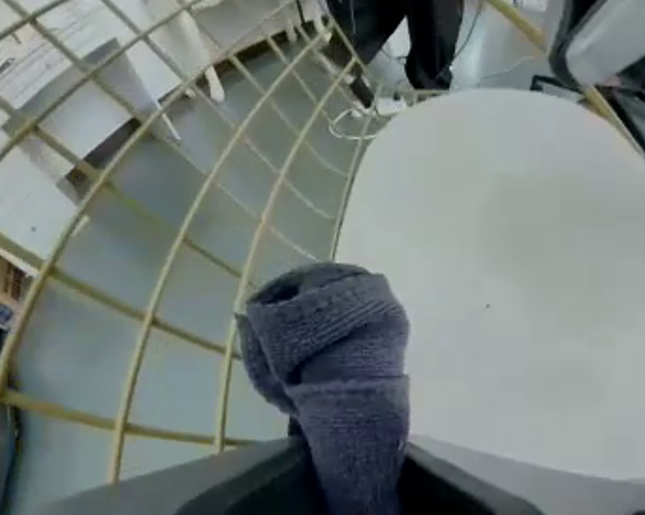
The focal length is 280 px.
measured depth of the surface at <484, 51>: 1435 mm
the surface at <328, 141> observed depth: 1072 mm
depth to the surface at <100, 200>: 1281 mm
true distance the surface at <115, 378> to the surface at <484, 51>: 2427 mm
distance between the surface at <348, 166> and the surface at <106, 230>: 1062 mm
the surface at <348, 166> camera range: 960 mm
distance the surface at <143, 465> to the surface at <100, 200>: 1277 mm
deeper of the surface at <106, 230> and the surface at <115, 378>: The surface at <106, 230>
